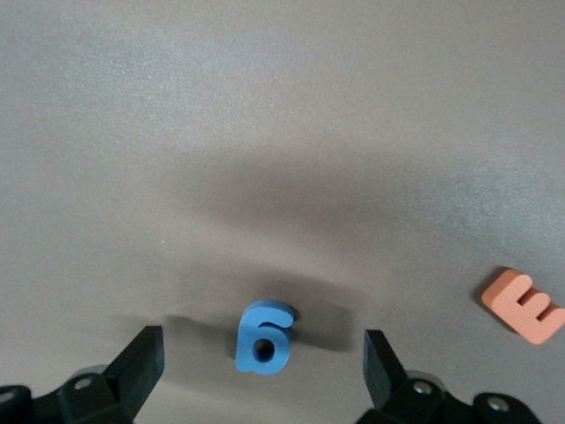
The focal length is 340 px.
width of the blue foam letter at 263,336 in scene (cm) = 2
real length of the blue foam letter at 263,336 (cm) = 3
